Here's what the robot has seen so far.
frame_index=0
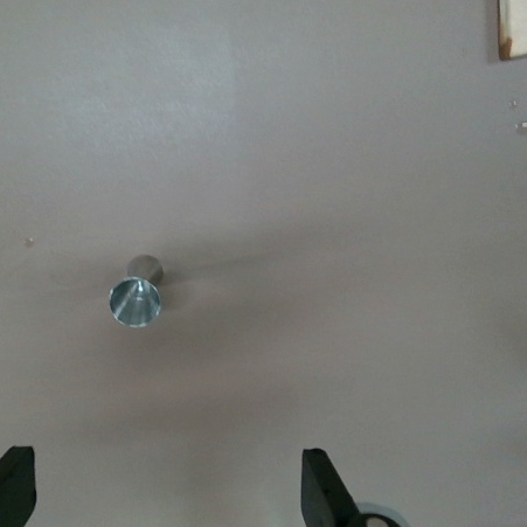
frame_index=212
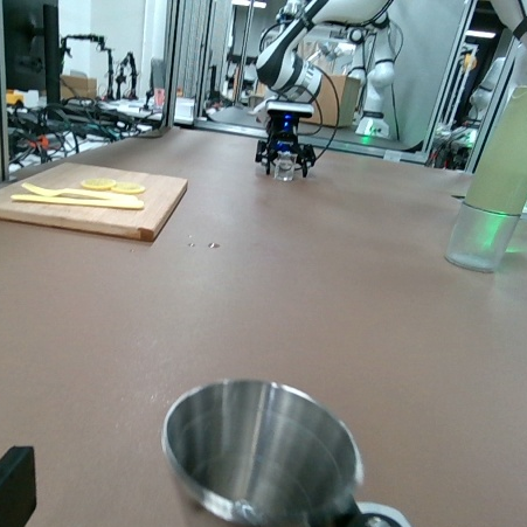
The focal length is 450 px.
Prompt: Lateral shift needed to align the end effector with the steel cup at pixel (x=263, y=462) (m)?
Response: 0.032 m right

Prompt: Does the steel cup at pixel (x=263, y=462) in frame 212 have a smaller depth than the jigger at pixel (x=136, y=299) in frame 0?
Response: yes

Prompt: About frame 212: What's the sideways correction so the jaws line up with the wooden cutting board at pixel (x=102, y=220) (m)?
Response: 0.112 m left

